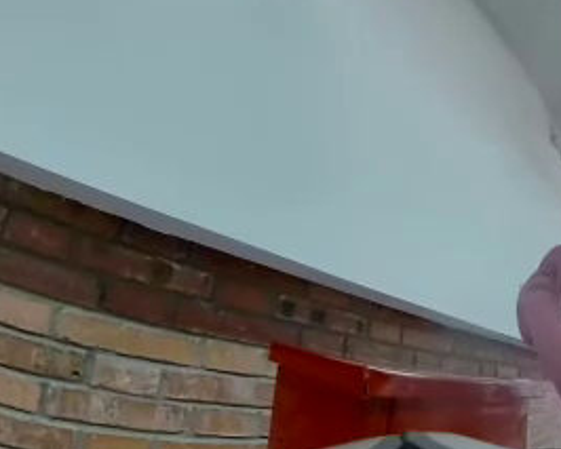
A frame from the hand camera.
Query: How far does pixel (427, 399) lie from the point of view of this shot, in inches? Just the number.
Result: 9.2
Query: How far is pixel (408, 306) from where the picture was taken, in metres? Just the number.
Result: 0.646
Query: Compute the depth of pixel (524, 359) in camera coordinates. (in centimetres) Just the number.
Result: 103.0
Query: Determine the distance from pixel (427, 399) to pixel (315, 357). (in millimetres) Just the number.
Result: 114
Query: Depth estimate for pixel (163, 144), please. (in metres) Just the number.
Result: 0.476
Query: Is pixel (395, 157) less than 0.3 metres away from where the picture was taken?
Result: no
